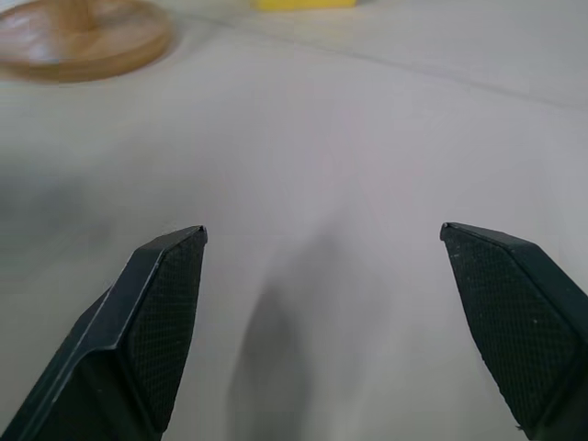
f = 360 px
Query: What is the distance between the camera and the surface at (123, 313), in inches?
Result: about 2.4 inches
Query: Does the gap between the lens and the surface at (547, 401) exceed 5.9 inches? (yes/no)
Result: no
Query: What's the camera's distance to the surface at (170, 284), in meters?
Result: about 0.073 meters
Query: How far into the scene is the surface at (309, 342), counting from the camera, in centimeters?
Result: about 12.7 centimeters
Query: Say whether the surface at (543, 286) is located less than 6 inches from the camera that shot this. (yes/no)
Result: yes
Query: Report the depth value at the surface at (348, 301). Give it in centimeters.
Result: about 13.9 centimeters
